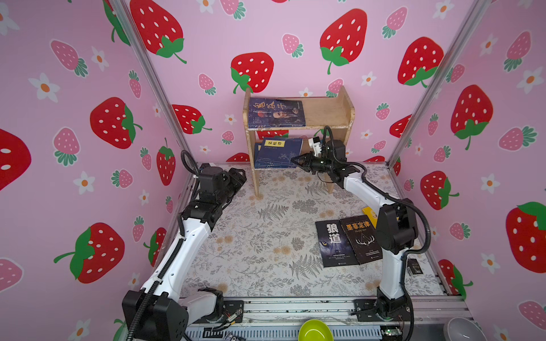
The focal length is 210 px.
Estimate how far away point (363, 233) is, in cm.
93.4
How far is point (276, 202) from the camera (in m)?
1.07
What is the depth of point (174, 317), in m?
0.40
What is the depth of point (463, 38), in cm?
76.0
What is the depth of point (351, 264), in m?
0.86
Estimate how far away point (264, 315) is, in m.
0.76
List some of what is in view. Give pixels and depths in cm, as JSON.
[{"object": "small black card box", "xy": [416, 269], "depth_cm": 83.4}, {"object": "black wolf cover book", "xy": [336, 250], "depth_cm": 88.6}, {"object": "black antler cover book", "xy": [358, 230], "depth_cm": 94.6}]
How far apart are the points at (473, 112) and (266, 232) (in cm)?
91.9
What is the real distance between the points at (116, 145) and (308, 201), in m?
0.82
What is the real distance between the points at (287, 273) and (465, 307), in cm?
67.0
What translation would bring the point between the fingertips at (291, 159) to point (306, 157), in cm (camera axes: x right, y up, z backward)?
5.5, 0.5, 4.6
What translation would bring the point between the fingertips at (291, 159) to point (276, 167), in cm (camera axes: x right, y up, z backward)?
-6.5, -2.8, -3.9
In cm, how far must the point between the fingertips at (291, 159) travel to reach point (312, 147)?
10.2
